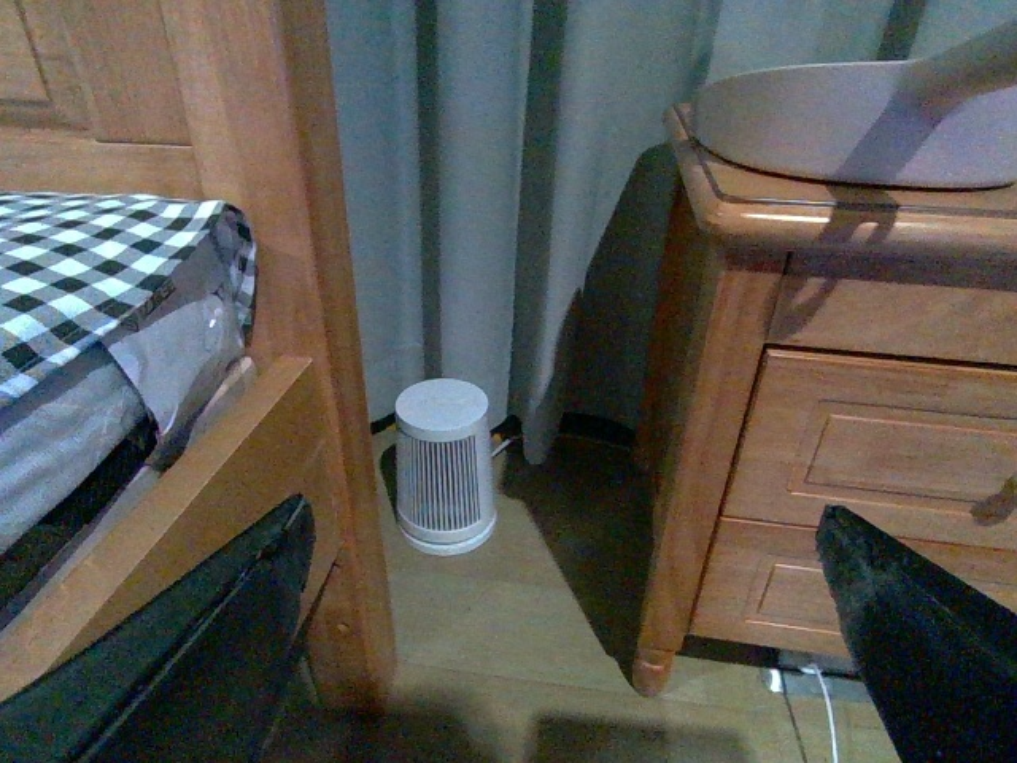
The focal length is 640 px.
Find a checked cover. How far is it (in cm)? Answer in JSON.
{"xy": [94, 304], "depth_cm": 25.6}
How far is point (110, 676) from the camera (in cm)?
6.4
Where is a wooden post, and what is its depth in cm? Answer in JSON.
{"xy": [326, 317], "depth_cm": 39.8}
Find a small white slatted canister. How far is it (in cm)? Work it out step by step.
Location: (442, 484)
Edge pixels: (444, 378), (447, 553)
Size in pixels = √((447 − 444)² + (553 − 378)²) = 175 px
Physical size ≈ 22.4 cm
Depth = focal length × physical size / size in pixels = 640 × 22.4 / 175 = 81.9 cm
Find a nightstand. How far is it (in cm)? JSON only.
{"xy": [825, 414], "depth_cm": 42.2}
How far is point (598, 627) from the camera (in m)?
0.710
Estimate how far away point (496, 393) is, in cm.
89.1
